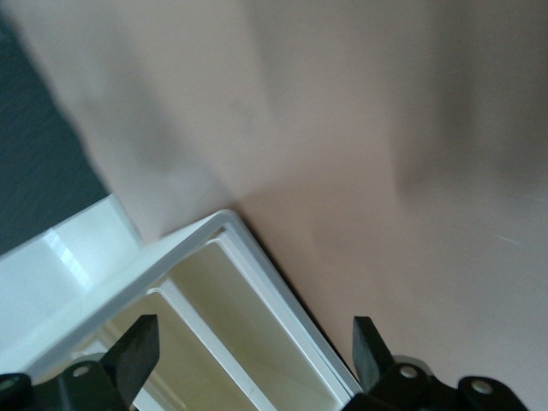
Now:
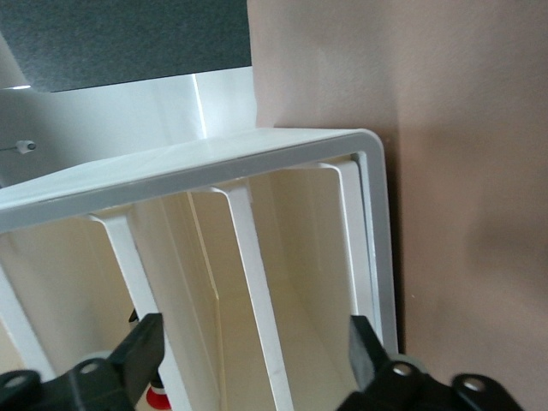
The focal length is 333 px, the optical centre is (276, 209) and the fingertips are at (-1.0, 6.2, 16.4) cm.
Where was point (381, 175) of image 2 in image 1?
[246, 231]
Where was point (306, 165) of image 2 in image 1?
[197, 248]
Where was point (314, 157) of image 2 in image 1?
[199, 241]
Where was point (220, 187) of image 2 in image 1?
[152, 286]
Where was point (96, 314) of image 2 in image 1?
out of view
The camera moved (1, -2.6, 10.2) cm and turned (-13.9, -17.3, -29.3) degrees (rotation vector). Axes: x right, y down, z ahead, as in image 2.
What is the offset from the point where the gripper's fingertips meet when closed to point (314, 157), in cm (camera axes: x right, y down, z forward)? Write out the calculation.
In image 1: (199, 241)
Lens distortion: small, but there's too little parallax to triangulate reliably
Depth ≈ 18.3 cm
Right of the camera = (x − centre x) × depth / focal length = (314 − 276) × 18.3 / 333 = 2.1 cm
Down from the camera = (y − centre y) × depth / focal length = (157 − 209) × 18.3 / 333 = -2.9 cm
Offset = (right, down, depth) − fingertips = (2.1, -2.9, 18.3) − (-1.0, 6.2, 16.4) = (3.1, -9.1, 1.9) cm
Between the fingers? no
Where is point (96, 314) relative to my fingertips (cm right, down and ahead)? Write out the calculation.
In image 1: out of view, so can't triangulate
Depth ≈ 25.1 cm
Right of the camera ≈ -13.8 cm
Down from the camera ≈ 8.0 cm
Offset = (right, down, depth) − fingertips = (-13.8, 8.0, 25.1) − (-1.0, 6.2, 16.4) = (-12.8, 1.8, 8.7) cm
Between the fingers? no
